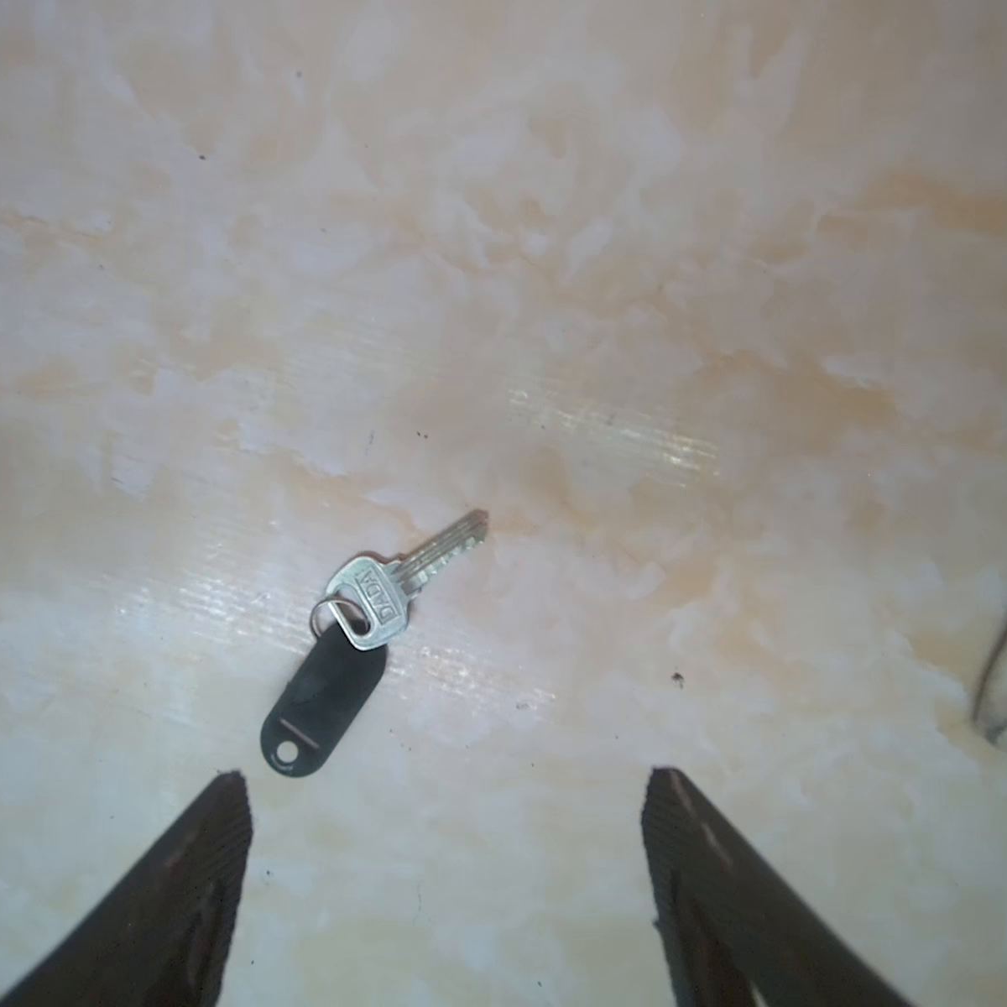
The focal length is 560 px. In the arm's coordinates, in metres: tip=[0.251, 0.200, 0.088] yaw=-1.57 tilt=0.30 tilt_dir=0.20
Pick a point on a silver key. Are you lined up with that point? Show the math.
Silver key: at (379, 585)
Going straight down, the gripper lands at: (456, 610)
Gap right in the picture ≈ -0.023 m
Gap up in the picture ≈ 0.008 m
Picture right, in the arm's axes = (cos(yaw), sin(yaw)) = (cos(-1.57), sin(-1.57)) = (0.001, -1.000)
Picture up, in the arm's axes = (-sin(yaw), cos(yaw)) = (1.000, 0.001)
Move = gap right × picture right + gap up × picture up = -0.023 × (0.001, -1.000) + 0.008 × (1.000, 0.001) = (0.008, 0.023) m
Target = tip + move = (0.251, 0.200) + (0.008, 0.023) = (0.259, 0.223) m
Length of the move = √(0.008² + 0.023²) = 0.024 m
Lined up (within 0.02 m)? 0.024 ≥ 0.02, so no
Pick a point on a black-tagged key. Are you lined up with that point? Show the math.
Black-tagged key: at (334, 680)
Going straight down, the gripper lands at: (456, 610)
Gap right in the picture ≈ -0.037 m
Gap up in the picture ≈ -0.019 m
Picture right, in the arm's axes = (cos(yaw), sin(yaw)) = (cos(-1.57), sin(-1.57)) = (0.001, -1.000)
Picture up, in the arm's axes = (-sin(yaw), cos(yaw)) = (1.000, 0.001)
Move = gap right × picture right + gap up × picture up = -0.037 × (0.001, -1.000) + (-0.019) × (1.000, 0.001) = (-0.019, 0.037) m
Target = tip + move = (0.251, 0.200) + (-0.019, 0.037) = (0.232, 0.237) m
Length of the move = √((-0.019)² + 0.037²) = 0.042 m
Lined up (within 0.02 m)? 0.042 ≥ 0.02, so no
